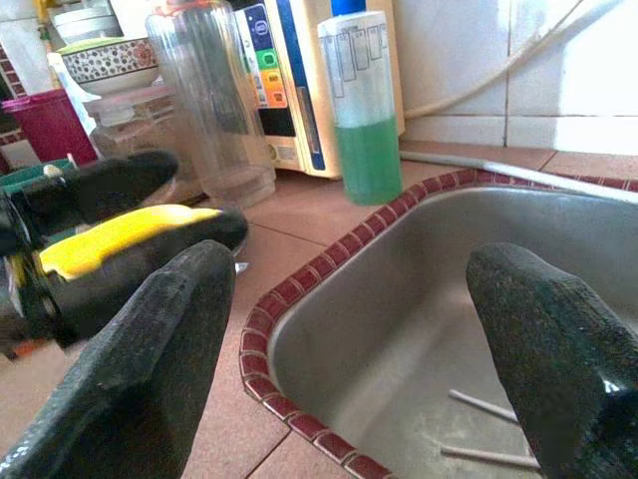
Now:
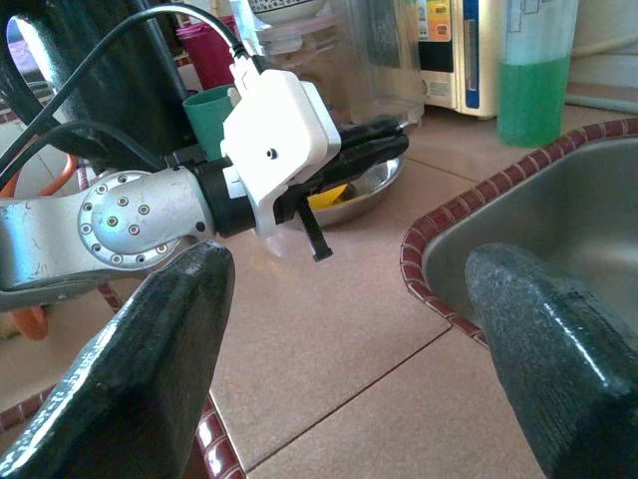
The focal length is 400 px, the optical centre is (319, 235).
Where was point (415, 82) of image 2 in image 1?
[262, 147]
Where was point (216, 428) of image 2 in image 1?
out of view
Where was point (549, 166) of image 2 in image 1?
[396, 221]
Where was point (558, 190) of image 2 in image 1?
[410, 243]
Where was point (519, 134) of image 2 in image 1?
[364, 192]
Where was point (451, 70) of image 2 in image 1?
[293, 134]
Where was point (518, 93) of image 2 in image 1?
[355, 153]
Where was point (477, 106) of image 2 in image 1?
[323, 167]
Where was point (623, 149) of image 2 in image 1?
[458, 199]
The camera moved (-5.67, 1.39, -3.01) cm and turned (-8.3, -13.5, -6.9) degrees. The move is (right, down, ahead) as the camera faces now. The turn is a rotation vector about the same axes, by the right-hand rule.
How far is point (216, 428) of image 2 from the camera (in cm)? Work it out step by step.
Same point in image 1: out of view, so can't triangulate
Estimated depth ~ 22.1 cm
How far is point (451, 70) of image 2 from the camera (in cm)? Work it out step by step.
Same point in image 1: (293, 134)
Lens distortion: small
Without the rotation = (293, 134) rotated by (8.3, 13.5, 6.9) degrees = (406, 70)
Shift in x = 406 - 451 = -45 px
Pixels from centre = 406 - 319 = 87 px
Depth = (focal length * move right - pixels from centre * move ahead) / shift = (400 * (-5.67) - 87 * (-3.01)) / (-45) = (-2268 - (-261.87)) / (-45) = -2006.13 / (-45) = 44.6 cm
